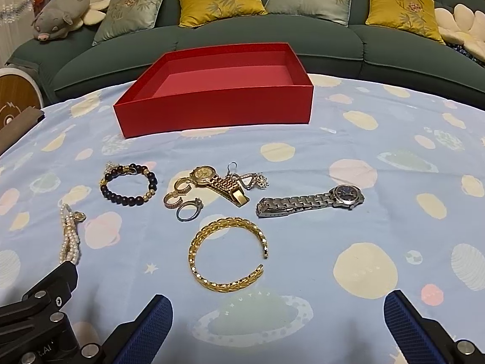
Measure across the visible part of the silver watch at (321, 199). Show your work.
Real span ~ 9.3 cm
Endpoints: (256, 206), (363, 195)
Apparent span = sqrt((363 - 256)**2 + (206 - 195)**2) = 108 px
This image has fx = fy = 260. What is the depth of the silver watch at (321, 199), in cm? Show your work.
Depth = focal length * real span / apparent span = 260 * 9.3 / 108 = 22.4 cm
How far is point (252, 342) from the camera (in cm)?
14.4
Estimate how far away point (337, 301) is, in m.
0.161
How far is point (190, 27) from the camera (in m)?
0.928
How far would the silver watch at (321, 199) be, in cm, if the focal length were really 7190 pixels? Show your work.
Depth = focal length * real span / apparent span = 7190 * 9.3 / 108 = 619.1 cm
